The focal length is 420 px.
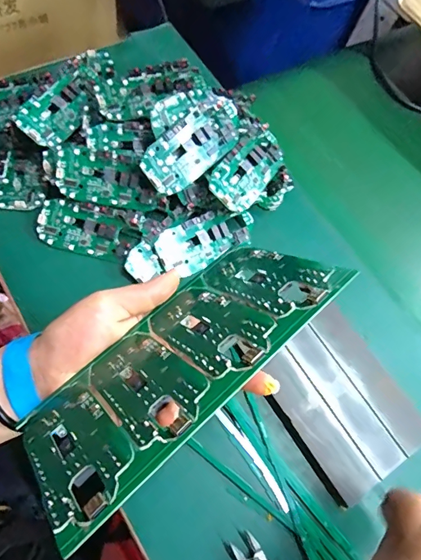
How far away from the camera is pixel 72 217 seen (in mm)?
374

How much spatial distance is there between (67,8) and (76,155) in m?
0.354

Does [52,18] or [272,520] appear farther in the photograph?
[52,18]

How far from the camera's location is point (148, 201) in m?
0.380

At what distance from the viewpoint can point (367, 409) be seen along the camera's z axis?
343 mm

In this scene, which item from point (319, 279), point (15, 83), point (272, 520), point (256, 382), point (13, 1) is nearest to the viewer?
point (319, 279)

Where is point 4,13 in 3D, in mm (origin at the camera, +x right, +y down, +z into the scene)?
(-260, -337, 535)

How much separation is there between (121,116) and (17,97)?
0.400 ft

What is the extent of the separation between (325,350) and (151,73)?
0.960 ft

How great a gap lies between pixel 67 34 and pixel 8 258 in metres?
0.410

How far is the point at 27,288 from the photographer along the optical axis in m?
0.365

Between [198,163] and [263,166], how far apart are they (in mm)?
64

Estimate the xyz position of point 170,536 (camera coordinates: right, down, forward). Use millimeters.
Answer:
(-30, 191, 304)

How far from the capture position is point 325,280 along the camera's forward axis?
0.232 meters

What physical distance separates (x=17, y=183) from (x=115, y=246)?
4.42 inches

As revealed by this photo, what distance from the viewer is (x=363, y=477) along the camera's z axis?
12.63 inches

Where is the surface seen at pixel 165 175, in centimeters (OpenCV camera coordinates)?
(-3.9, -9.0, 36.4)

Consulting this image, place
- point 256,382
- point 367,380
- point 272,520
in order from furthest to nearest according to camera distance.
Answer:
1. point 367,380
2. point 272,520
3. point 256,382

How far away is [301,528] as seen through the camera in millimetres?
304

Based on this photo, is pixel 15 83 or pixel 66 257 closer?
pixel 66 257

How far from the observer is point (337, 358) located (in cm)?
35.5

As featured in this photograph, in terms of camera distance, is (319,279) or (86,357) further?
(86,357)

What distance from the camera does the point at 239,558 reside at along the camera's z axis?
289 mm
